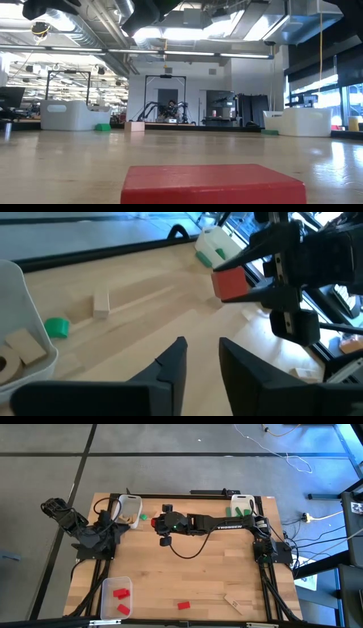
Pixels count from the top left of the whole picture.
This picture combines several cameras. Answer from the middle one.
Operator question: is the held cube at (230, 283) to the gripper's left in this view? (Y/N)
N
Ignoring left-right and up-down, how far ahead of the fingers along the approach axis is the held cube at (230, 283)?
approx. 4.0 inches
